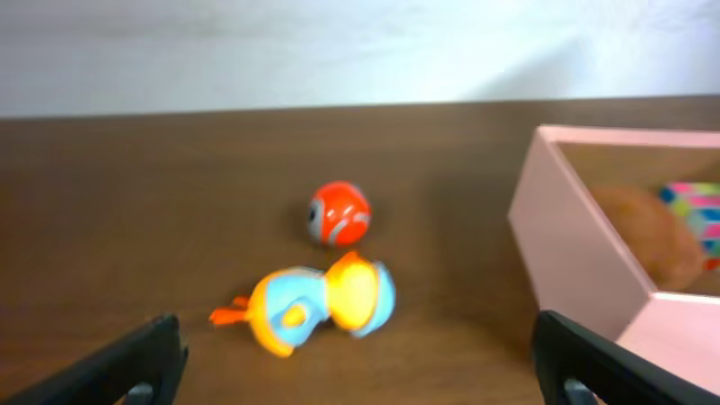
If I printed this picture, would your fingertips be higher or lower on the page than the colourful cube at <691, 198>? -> Lower
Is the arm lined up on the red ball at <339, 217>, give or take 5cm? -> No
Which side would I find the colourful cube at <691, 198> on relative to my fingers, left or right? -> Right
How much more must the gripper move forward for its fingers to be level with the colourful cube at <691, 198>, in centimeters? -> 21.1cm
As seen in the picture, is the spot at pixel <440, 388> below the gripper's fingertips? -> Yes
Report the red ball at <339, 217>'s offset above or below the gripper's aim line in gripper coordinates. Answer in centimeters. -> Down 7.6cm
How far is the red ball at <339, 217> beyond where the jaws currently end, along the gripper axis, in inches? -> 8.0in
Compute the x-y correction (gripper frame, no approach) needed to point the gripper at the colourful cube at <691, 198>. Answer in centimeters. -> Right 28.4cm, down 6.1cm
